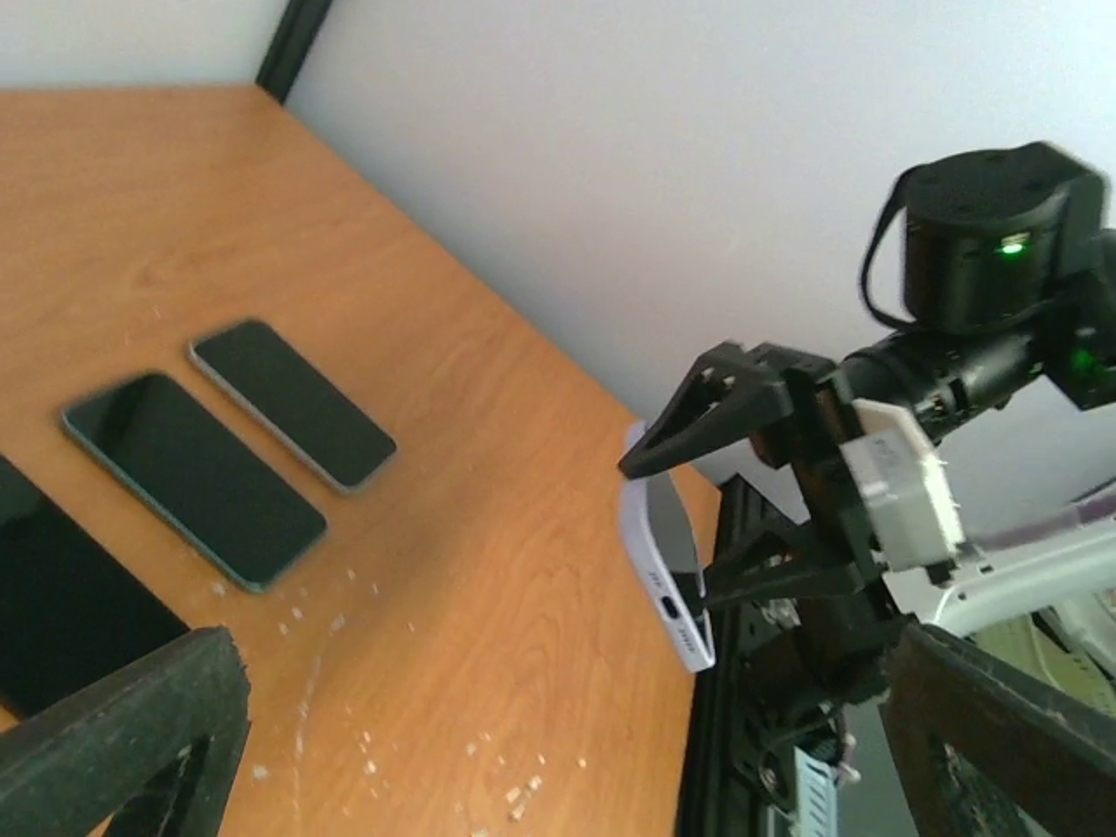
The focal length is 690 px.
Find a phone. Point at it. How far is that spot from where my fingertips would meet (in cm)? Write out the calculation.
Where the fingertips would meet: at (562, 670), depth ≈ 9.5 cm
Phone: at (145, 428), depth ≈ 39.0 cm
Forward = object depth − fingertip depth = 39.0 − 9.5 = 29.5 cm
Right of the fingertips ≈ -23.6 cm
Down from the fingertips ≈ -3.0 cm
Straight-line distance = √(forward² + right² + down²) = √(29.5² + (-23.6)² + (-3.0)²) = 37.9 cm
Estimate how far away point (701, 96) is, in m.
0.679
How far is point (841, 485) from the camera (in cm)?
30.9
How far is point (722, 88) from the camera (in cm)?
67.0
